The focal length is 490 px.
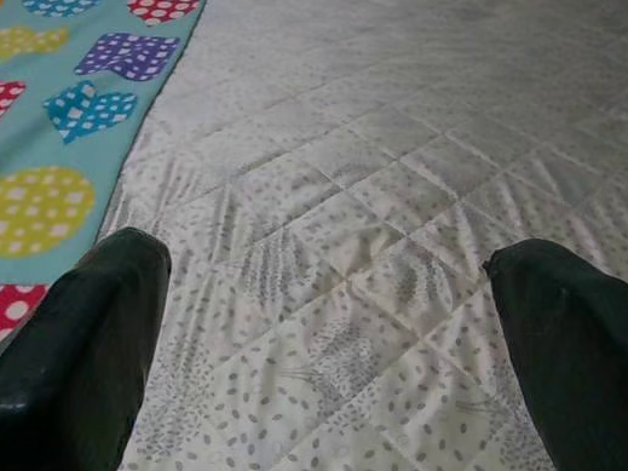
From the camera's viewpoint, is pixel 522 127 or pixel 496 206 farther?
pixel 522 127

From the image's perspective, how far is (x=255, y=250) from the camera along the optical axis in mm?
528

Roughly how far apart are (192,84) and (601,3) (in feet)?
3.034

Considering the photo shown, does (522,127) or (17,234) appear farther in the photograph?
(522,127)

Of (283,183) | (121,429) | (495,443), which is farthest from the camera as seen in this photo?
(283,183)

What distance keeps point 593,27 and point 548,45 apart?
0.155 m

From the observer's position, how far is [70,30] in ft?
2.571

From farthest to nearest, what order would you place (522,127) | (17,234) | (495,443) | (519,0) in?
1. (519,0)
2. (522,127)
3. (17,234)
4. (495,443)

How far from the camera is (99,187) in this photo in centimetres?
56.1

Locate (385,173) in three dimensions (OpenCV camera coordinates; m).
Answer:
(0.090, -0.078, 0.632)

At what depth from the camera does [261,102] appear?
0.714 m

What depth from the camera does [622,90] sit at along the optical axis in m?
0.848

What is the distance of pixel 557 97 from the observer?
0.809 meters

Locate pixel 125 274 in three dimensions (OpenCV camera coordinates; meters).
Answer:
(-0.030, 0.006, 0.076)

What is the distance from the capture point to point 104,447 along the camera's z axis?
69 mm

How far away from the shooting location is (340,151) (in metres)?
0.654

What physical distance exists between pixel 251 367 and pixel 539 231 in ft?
1.226

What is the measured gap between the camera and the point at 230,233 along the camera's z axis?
540mm

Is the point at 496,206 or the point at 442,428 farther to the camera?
the point at 496,206

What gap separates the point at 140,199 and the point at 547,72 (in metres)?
0.714

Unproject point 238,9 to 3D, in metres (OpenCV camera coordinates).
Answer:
(-0.140, -0.421, 0.908)

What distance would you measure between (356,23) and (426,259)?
1.841 ft
